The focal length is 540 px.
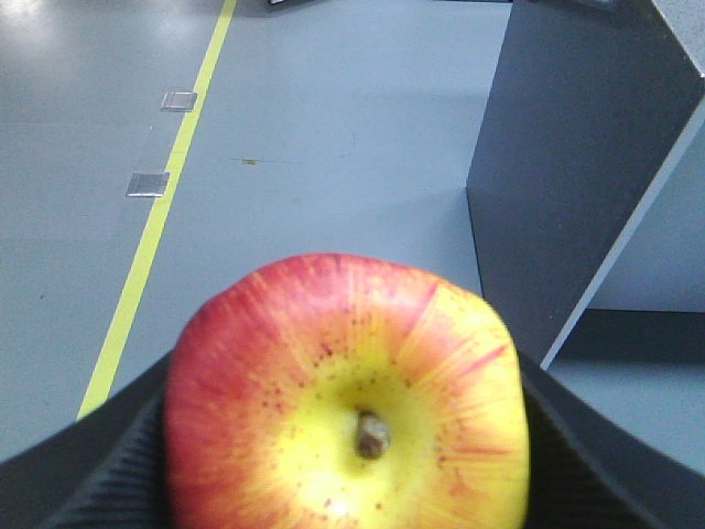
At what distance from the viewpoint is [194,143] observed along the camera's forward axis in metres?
1.89

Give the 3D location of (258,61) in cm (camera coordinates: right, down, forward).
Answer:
(-38.0, -75.8, 222.4)

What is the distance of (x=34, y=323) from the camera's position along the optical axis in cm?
143.1

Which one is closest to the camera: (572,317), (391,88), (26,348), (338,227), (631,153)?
(631,153)

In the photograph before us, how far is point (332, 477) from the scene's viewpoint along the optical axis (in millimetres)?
93

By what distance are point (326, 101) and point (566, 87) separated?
1221 mm

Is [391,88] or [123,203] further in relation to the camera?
[391,88]

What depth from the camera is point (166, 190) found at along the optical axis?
5.741 feet

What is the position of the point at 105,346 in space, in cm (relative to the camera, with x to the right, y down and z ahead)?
(-62.5, 25.3, 139.1)

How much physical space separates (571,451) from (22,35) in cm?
281.5

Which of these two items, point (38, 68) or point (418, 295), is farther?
point (38, 68)

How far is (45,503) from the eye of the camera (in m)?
0.07

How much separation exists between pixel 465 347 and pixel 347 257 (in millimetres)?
28

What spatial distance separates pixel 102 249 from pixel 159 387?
5.378 ft

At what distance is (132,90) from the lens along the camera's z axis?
2084 millimetres

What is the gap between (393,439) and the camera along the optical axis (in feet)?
0.32

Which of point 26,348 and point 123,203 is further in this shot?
point 123,203

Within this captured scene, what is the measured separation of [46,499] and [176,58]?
7.864ft

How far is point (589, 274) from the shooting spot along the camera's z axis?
2.866 feet

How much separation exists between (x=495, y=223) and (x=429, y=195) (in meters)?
0.37

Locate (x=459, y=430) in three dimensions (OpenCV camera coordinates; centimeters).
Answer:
(1.9, 3.2, 9.4)

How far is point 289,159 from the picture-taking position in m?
1.85

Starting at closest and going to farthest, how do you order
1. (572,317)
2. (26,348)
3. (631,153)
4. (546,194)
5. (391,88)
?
(631,153) < (572,317) < (546,194) < (26,348) < (391,88)
